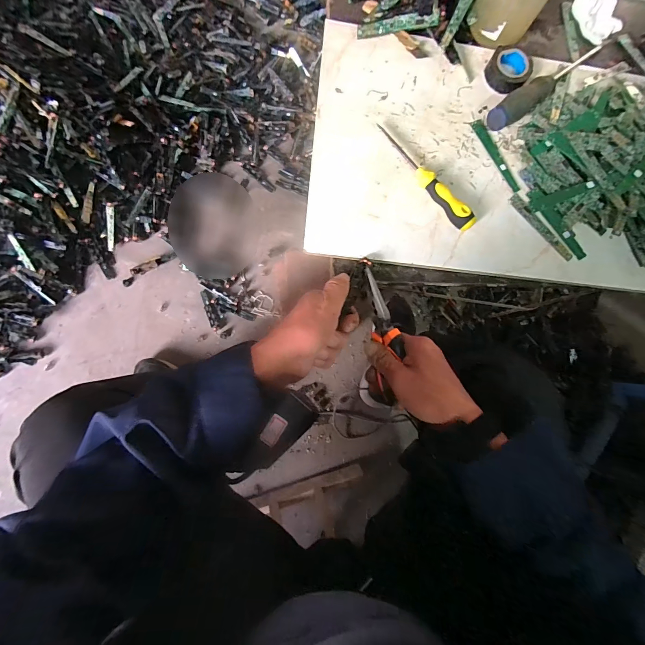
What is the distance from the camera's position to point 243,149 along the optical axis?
795mm

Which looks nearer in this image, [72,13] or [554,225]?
[554,225]

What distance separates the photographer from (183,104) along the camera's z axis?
0.72 metres

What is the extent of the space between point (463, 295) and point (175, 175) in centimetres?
74.7

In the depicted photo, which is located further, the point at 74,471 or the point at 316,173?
the point at 316,173

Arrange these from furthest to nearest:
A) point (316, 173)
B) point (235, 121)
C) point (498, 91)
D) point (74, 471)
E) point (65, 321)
1. point (235, 121)
2. point (65, 321)
3. point (498, 91)
4. point (316, 173)
5. point (74, 471)

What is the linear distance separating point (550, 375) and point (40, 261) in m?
1.11

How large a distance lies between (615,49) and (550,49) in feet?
0.29

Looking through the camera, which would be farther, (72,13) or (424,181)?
(72,13)

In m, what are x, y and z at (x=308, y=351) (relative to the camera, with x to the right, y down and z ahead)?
(-0.013, 0.026, 0.283)

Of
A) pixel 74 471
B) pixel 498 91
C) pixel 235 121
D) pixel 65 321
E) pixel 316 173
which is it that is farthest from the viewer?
pixel 235 121

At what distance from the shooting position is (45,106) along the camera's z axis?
1.958 feet

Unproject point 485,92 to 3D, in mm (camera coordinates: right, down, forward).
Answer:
(198, -280, 394)

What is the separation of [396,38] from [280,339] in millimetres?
383

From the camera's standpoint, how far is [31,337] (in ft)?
2.25

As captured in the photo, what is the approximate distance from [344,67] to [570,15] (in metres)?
0.33

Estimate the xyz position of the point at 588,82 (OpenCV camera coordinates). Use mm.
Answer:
(333, -300, 404)

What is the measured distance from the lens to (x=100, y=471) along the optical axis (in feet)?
0.74

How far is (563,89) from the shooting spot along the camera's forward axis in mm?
402

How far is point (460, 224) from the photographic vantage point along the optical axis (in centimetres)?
35.4

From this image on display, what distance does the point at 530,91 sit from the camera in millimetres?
365

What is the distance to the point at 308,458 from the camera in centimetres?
71.7

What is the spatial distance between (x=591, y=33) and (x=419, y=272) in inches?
15.92
